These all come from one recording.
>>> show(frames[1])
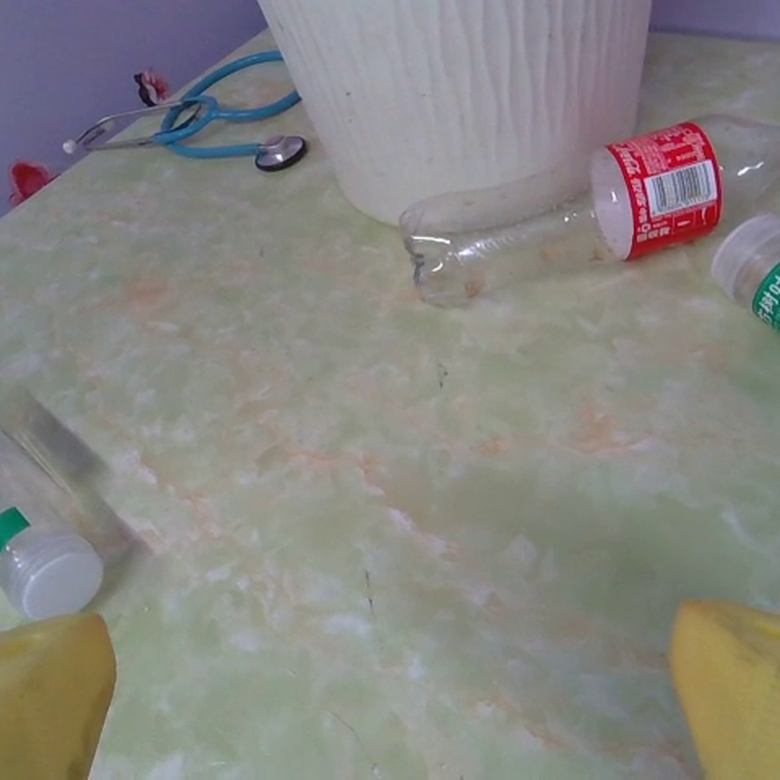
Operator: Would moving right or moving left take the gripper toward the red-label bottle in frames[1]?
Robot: Right.
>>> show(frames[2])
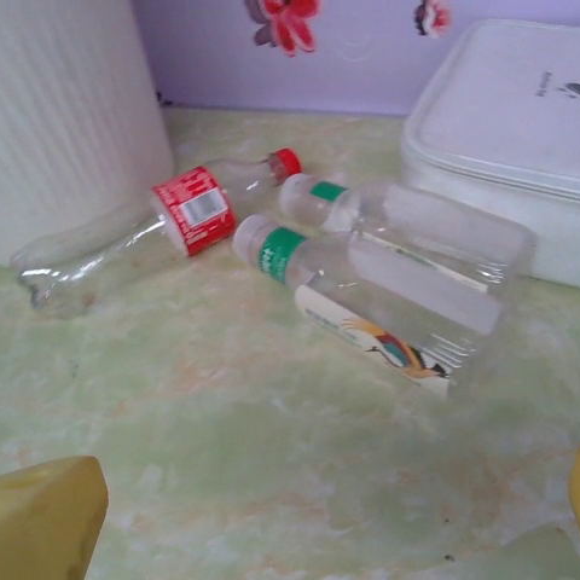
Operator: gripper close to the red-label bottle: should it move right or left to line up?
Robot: Left.
